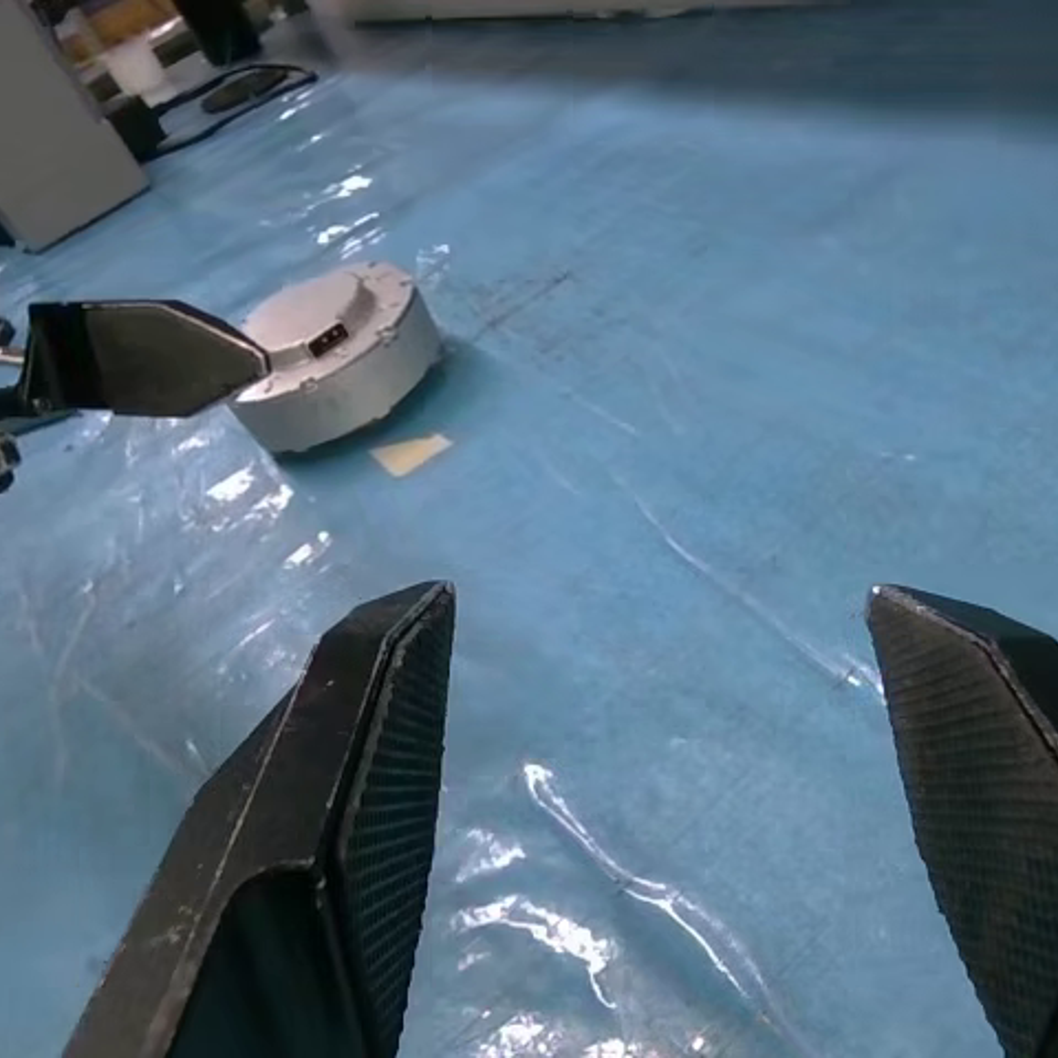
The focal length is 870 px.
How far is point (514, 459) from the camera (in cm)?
31.6
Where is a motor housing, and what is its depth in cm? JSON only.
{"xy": [333, 355], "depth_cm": 33.2}
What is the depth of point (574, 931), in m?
0.185
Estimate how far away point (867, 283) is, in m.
0.315
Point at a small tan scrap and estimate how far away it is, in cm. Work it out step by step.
Location: (406, 452)
Endpoints: (381, 465), (450, 442)
Apparent size = sqrt((450 - 381)^2 + (465 - 442)^2) = 73 px
Actual size: about 2.9 cm
Depth = focal length * actual size / apparent size = 870 * 2.9 / 73 = 34.6 cm
